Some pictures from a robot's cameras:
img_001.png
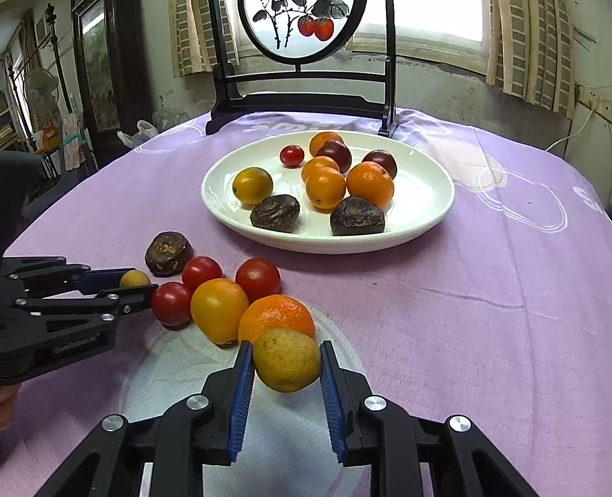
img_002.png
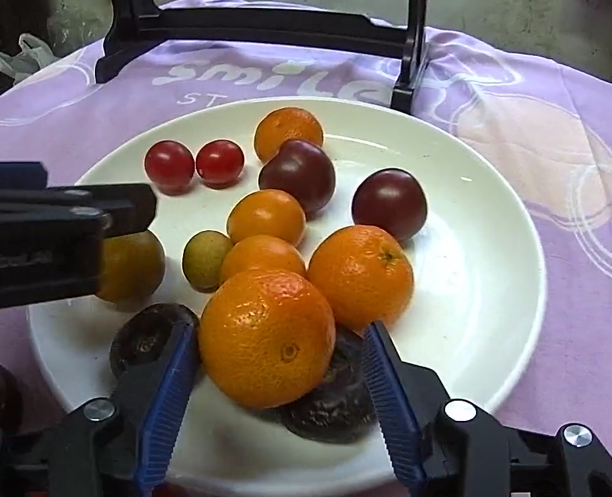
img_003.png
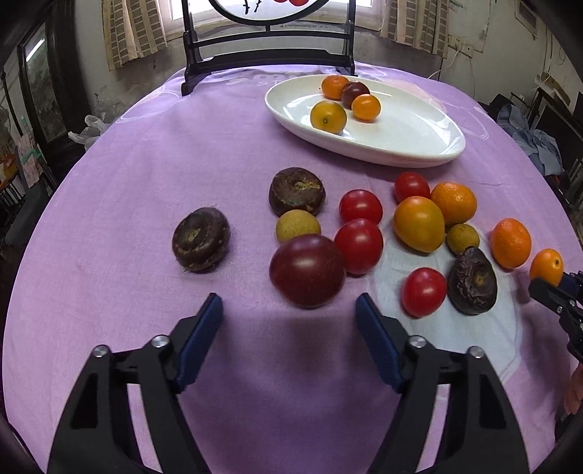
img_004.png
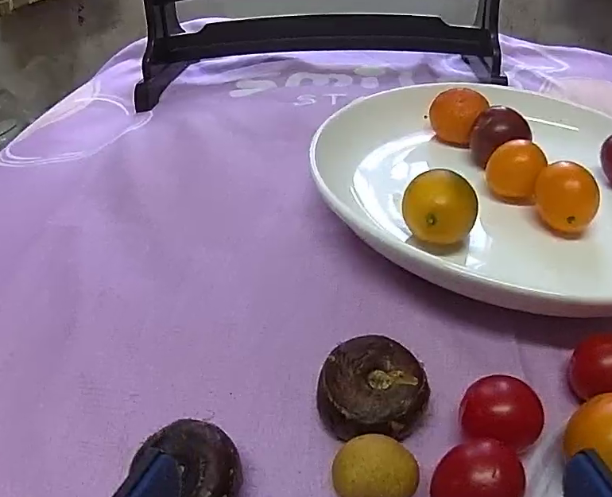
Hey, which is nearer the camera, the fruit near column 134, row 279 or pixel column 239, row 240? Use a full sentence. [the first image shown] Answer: Comparing the fruit near column 134, row 279 and pixel column 239, row 240, the smaller distance from the camera belongs to the fruit near column 134, row 279.
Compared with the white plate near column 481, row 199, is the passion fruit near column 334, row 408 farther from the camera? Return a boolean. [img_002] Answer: False
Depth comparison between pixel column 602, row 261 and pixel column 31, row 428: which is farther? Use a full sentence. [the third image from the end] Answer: Between pixel column 31, row 428 and pixel column 602, row 261, the one that lies farther from the camera is pixel column 602, row 261.
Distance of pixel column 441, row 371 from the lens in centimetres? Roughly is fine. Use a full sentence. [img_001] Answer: The range from the camera to pixel column 441, row 371 is 15 centimetres.
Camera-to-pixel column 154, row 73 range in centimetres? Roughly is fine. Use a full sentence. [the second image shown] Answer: The distance between the camera and pixel column 154, row 73 comes out to 41 centimetres.
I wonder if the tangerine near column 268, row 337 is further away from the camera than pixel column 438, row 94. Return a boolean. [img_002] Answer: False
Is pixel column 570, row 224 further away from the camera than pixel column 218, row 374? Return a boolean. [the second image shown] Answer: True
